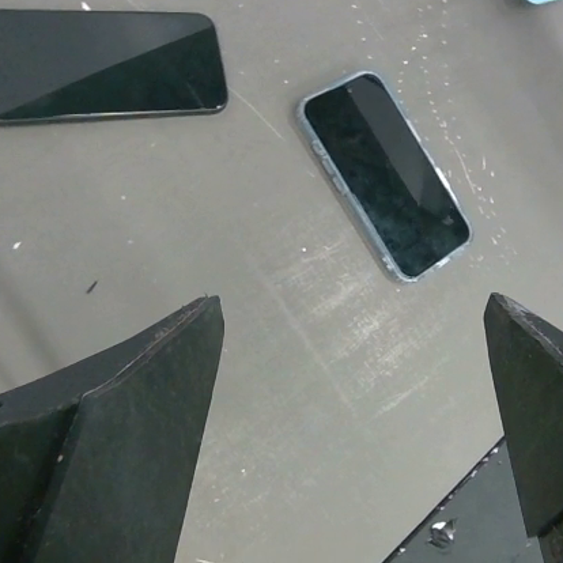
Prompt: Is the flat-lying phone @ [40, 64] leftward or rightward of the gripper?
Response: Left

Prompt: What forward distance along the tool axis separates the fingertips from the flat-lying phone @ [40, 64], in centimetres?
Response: Around 20.3 centimetres

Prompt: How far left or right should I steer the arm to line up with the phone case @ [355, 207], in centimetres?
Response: Right: 0.2 centimetres

